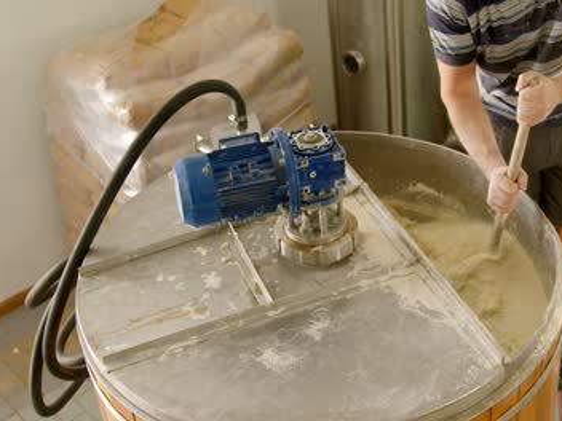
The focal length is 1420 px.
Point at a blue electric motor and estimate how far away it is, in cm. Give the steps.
Location: (261, 176)
Opposite edges: (178, 193), (344, 158)
Apparent size = √((344 - 178)² + (193 - 158)²) = 170 px
Physical size ≈ 40.6 cm
Depth = focal length × physical size / apparent size = 1420 × 40.6 / 170 = 339.1 cm
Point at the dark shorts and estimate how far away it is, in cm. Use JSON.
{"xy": [561, 165], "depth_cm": 426.9}
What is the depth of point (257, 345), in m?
3.318
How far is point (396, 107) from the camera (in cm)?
566.4
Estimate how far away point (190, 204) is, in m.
3.365
